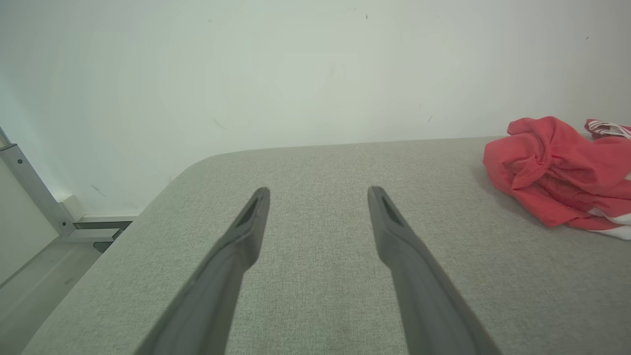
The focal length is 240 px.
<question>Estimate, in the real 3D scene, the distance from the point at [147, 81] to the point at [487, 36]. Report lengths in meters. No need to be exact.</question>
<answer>Estimated: 0.86 m.</answer>
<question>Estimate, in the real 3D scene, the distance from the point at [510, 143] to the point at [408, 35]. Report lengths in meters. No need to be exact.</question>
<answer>Estimated: 0.41 m.</answer>
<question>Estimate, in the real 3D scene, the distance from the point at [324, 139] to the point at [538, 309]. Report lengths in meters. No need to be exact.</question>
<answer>Estimated: 0.57 m.</answer>
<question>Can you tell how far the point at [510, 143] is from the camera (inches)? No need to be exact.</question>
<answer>About 12 in.</answer>
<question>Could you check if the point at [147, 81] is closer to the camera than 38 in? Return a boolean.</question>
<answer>True</answer>
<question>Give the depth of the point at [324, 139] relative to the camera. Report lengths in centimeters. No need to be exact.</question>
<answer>It's about 69 cm away.</answer>
